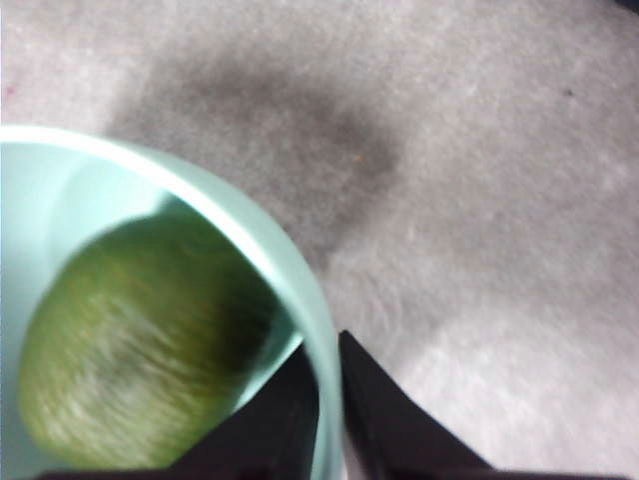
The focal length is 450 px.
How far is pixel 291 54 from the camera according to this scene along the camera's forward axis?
0.409 ft

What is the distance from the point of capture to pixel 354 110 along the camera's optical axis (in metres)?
0.126

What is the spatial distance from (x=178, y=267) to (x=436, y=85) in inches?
3.22

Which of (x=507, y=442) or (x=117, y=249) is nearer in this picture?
(x=117, y=249)

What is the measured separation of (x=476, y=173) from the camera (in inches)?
4.97

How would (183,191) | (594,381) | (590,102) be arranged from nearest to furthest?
(183,191) → (590,102) → (594,381)

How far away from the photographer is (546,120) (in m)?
0.120

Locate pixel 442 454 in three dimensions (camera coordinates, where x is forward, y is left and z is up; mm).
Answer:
(69, -18, -33)

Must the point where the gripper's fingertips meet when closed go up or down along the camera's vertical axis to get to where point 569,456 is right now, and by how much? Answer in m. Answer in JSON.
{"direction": "down", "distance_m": 0.041}

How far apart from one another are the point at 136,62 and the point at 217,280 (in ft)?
0.236

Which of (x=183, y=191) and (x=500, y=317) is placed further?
(x=500, y=317)

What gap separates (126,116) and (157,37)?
0.081 ft

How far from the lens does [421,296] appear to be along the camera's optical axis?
13.8 centimetres

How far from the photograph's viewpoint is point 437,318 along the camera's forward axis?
0.457 ft

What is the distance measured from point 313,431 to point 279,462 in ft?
0.112

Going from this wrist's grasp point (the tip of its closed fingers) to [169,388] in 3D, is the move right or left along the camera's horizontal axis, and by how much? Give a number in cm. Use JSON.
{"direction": "left", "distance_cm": 3.7}

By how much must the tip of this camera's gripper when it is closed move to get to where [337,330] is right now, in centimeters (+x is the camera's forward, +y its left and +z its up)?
(2.1, -0.2, 0.0)

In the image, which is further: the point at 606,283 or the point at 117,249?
the point at 606,283

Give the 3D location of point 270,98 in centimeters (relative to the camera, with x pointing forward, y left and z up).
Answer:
(12.9, 1.6, 4.0)

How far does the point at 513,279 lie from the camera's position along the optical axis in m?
0.133

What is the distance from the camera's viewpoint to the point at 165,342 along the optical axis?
0.101 m

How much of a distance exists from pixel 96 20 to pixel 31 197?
2.12 inches

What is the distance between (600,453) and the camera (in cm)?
14.4

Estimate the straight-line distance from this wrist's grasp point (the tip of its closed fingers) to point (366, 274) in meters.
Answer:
0.027

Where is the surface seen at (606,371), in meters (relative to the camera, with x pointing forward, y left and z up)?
(0.136, -0.084, -0.040)

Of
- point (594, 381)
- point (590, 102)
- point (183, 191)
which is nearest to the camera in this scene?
point (183, 191)

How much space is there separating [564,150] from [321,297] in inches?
3.16
